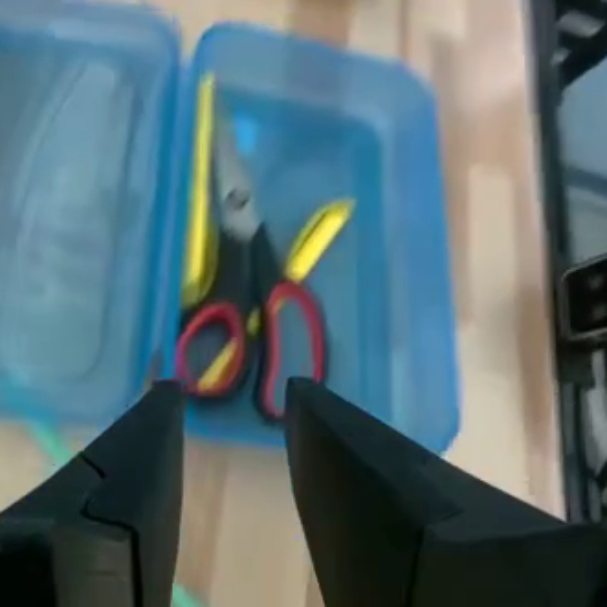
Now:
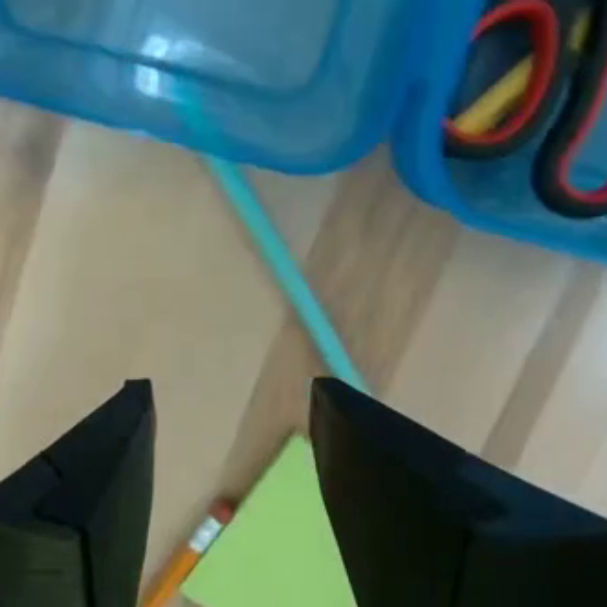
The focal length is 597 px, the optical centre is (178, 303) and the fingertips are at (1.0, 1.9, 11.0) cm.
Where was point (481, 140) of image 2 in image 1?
[215, 390]
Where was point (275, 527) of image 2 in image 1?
out of view
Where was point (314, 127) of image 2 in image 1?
[99, 395]
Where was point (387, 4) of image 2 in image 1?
[135, 319]
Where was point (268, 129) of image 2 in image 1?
[70, 401]
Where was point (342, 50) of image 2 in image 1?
[109, 346]
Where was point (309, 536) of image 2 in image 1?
out of view
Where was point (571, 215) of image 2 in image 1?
[279, 424]
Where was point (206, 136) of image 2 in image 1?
[27, 412]
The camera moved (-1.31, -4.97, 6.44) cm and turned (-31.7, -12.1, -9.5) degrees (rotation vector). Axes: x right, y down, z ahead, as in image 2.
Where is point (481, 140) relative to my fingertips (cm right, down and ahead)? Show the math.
Same point in image 1: (215, 390)
Lens distortion: small
Without the rotation = (215, 390) rotated by (31.7, 12.1, 9.5) degrees = (369, 59)
Parallax in x = 369 - 481 = -112 px
Pixels from centre = 369 - 178 = 191 px
Depth = (focal length * move right - pixels from centre * move ahead) / parallax = (597 * (-1.31) - 191 * 6.44) / (-112) = (-782.07 - 1230.04) / (-112) = -2012.11 / (-112) = 18.0 cm
Right of the camera = (x - centre x) * depth / focal length = (481 - 178) * 18.0 / 597 = 9.1 cm
Down from the camera = (y - centre y) * depth / focal length = (140 - 303) * 18.0 / 597 = -4.9 cm
From the fingertips = (right, down, depth) - fingertips = (9.1, -4.9, 18.0) - (1.0, 1.9, 11.0) = (8.1, -6.8, 7.0) cm
Between the fingers? no
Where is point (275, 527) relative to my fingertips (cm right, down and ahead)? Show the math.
Same point in image 1: out of view, so can't triangulate
Depth: about 21.5 cm
Right of the camera = (x - centre x) * depth / focal length = (275 - 178) * 21.5 / 597 = 3.5 cm
Down from the camera = (y - centre y) * depth / focal length = (527 - 303) * 21.5 / 597 = 8.1 cm
From the fingertips = (right, down, depth) - fingertips = (3.5, 8.1, 21.5) - (1.0, 1.9, 11.0) = (2.5, 6.2, 10.5) cm
Between the fingers? no
